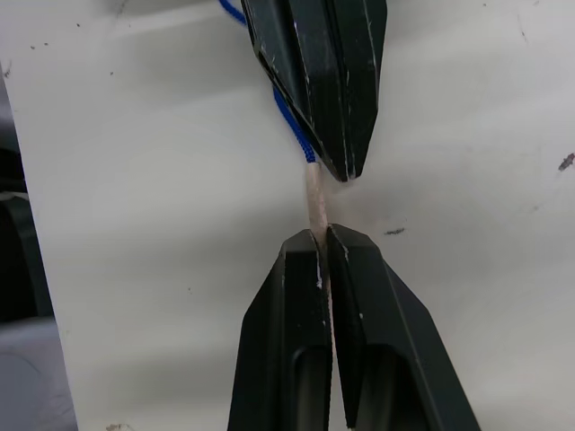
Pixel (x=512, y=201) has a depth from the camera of 106 millimetres.
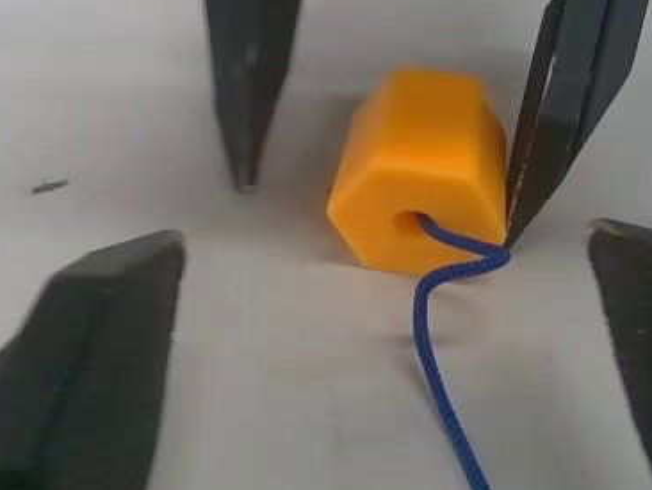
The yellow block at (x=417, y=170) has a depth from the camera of 121 millimetres.
